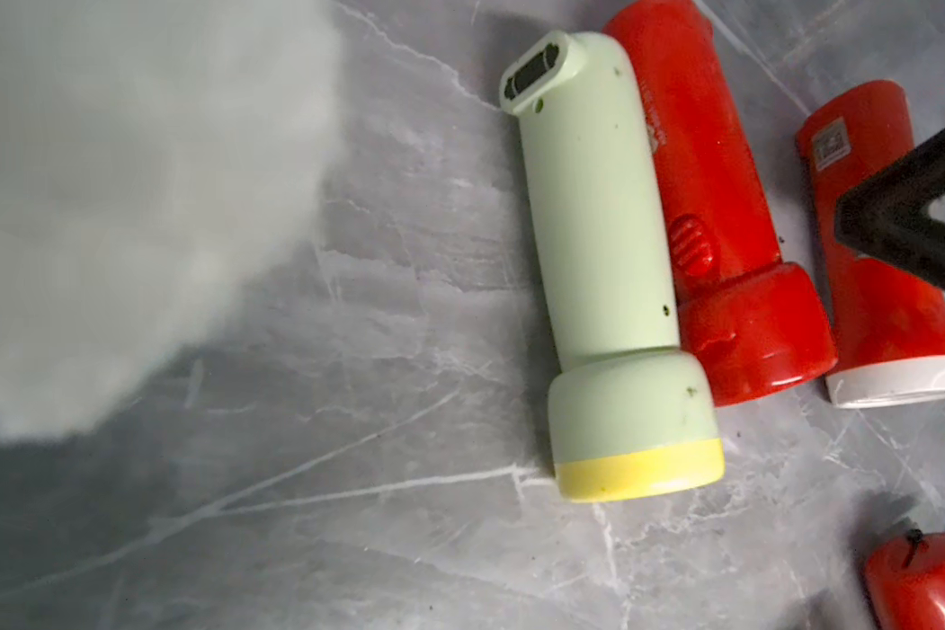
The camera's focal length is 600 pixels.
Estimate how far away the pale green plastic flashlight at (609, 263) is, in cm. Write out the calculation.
Physical size: about 11.4 cm
Edges: (575, 34), (644, 495)
Apparent size = sqrt((644 - 575)^2 + (495 - 34)^2) = 466 px
Depth = focal length * physical size / apparent size = 600 * 11.4 / 466 = 14.7 cm
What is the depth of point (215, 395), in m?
0.141
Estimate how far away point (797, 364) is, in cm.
17.4
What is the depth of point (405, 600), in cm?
15.5
